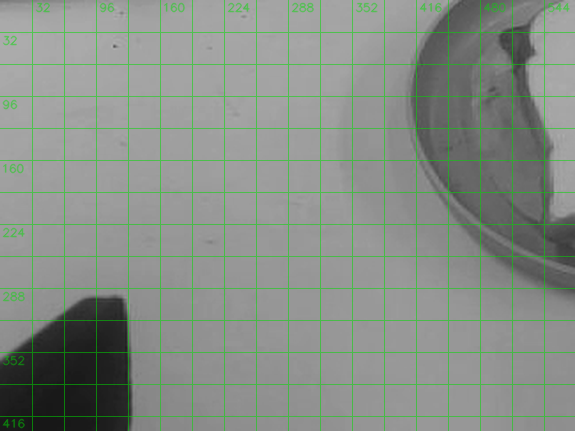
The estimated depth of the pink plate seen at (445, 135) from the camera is 43 cm.
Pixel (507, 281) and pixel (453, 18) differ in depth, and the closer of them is pixel (507, 281).
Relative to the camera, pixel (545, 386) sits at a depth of 36 cm.
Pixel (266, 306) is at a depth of 40 cm.
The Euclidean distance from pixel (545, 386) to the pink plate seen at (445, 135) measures 13 cm.
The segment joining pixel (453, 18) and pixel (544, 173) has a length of 12 cm.
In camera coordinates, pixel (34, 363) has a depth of 10 cm.
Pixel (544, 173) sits 37 cm from the camera.
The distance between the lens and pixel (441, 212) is 42 cm.
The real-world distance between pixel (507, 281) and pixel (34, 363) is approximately 32 cm.
